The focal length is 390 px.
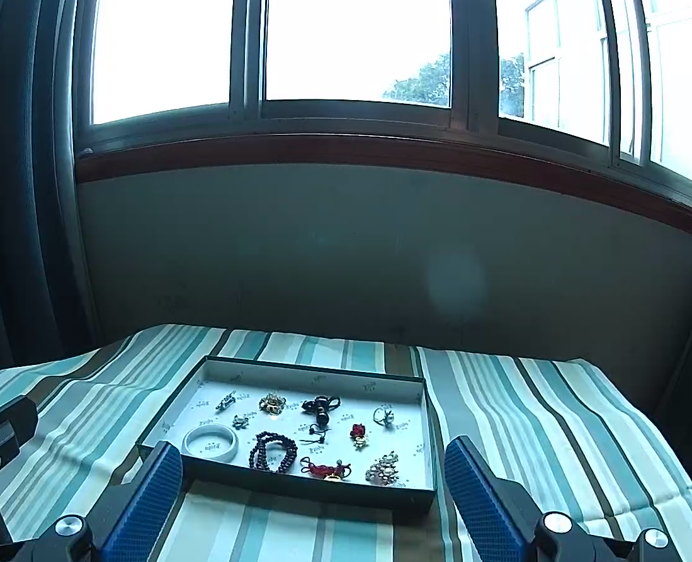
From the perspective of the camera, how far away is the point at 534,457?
0.417 meters

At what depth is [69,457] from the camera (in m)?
0.346

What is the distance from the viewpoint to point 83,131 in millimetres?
913

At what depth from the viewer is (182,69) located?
2.932 feet

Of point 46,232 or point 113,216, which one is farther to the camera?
point 113,216

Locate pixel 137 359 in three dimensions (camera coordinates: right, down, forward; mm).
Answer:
(-381, 133, 619)

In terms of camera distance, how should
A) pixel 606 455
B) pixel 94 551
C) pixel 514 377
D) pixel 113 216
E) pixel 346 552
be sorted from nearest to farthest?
pixel 94 551 < pixel 346 552 < pixel 606 455 < pixel 514 377 < pixel 113 216

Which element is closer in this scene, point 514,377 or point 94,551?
point 94,551

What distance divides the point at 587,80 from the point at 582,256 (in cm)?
55.1

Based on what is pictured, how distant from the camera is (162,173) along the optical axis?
2.849 ft

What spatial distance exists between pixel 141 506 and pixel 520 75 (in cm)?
119.7

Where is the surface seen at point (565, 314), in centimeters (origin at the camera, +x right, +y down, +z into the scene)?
(60.6, 6.8, 93.5)

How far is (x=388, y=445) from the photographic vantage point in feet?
1.429

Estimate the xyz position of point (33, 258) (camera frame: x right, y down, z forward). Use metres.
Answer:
(-0.758, -0.091, 0.718)

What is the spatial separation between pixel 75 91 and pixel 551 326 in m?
1.534

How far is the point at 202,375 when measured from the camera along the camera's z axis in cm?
53.5

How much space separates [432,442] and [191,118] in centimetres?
95.0

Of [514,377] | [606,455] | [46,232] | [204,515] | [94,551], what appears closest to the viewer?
[94,551]

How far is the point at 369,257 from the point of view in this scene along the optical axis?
36.22 inches

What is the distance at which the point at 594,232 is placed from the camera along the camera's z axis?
861 millimetres

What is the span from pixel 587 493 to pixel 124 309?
115.9 centimetres

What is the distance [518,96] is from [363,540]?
1106mm
